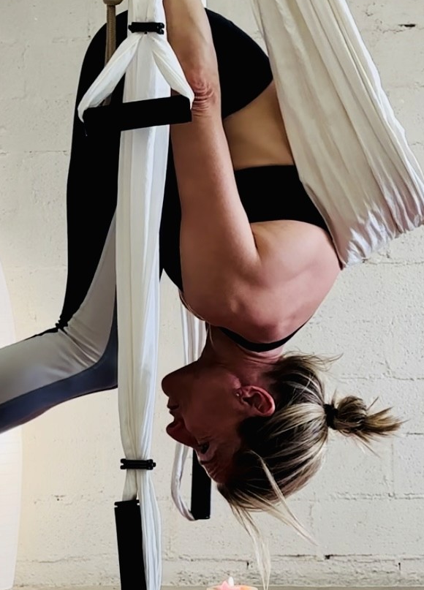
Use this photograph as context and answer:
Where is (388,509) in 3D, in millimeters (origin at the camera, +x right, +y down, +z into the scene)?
(570, 694, 3582)

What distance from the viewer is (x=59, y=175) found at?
3.66m

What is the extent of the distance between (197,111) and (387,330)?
2266 millimetres

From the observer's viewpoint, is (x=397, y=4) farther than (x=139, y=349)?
Yes

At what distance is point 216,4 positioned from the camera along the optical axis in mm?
3756

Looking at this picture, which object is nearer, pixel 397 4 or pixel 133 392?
pixel 133 392

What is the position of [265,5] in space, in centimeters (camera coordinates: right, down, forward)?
(8, -43, 163)

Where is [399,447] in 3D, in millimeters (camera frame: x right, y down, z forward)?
(608, 494, 3600)

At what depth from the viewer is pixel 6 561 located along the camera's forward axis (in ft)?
10.8

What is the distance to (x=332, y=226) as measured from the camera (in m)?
1.65

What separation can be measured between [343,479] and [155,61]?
244 cm

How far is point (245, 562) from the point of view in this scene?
3562 mm

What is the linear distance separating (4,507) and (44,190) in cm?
107

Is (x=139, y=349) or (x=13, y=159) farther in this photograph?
(x=13, y=159)

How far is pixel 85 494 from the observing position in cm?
358

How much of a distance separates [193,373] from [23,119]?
2.04m

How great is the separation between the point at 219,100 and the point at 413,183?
0.30m

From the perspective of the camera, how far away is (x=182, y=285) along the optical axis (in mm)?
1608

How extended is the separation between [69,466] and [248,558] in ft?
2.16

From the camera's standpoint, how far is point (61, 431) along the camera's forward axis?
360 centimetres

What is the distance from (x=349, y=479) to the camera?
3600mm
